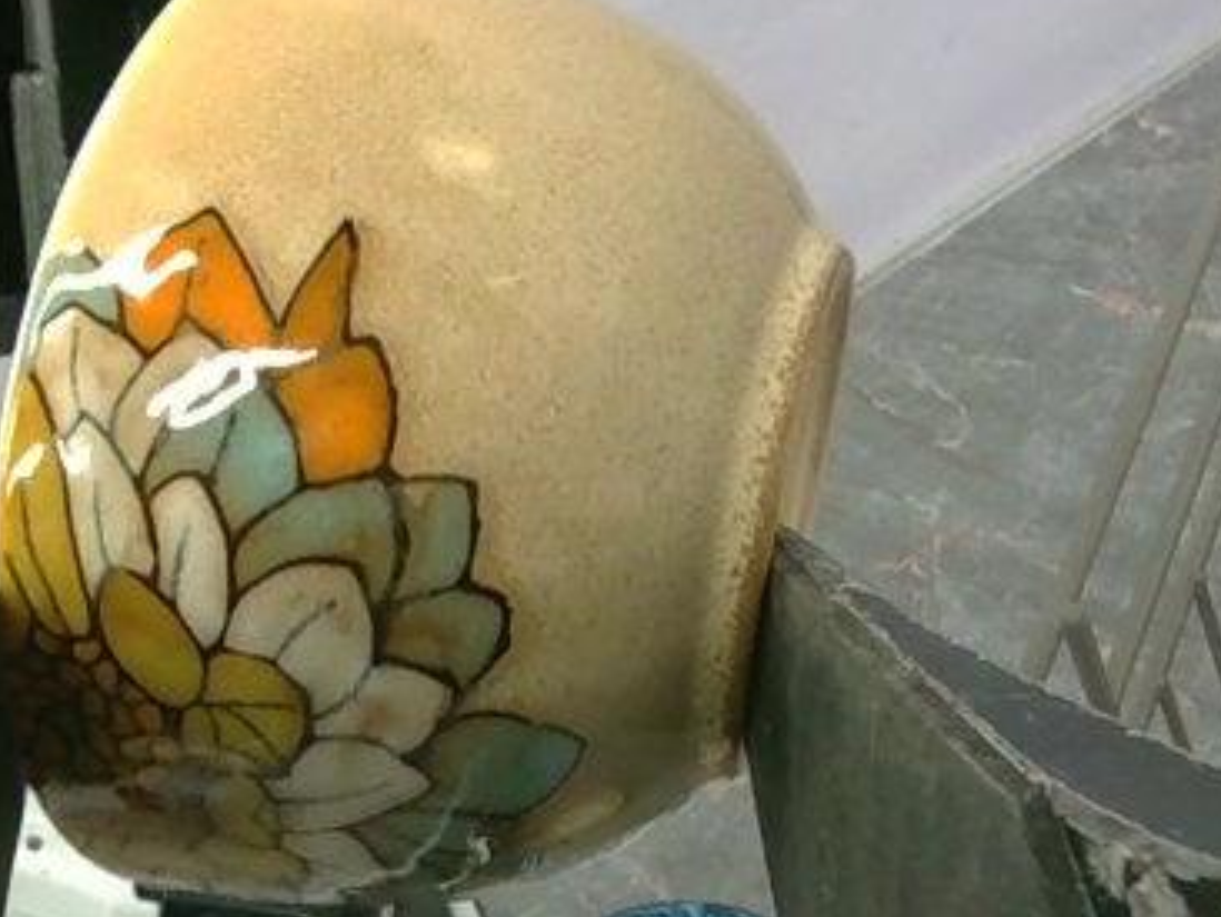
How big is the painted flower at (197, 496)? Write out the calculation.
Actual size ≈ 6.2 cm
Edge pixels: (102, 262), (359, 892)
Apparent size = sqrt((359 - 102)^2 + (892 - 262)^2) = 680 px
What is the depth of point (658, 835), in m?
0.548
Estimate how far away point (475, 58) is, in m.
0.127
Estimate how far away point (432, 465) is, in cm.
11.7
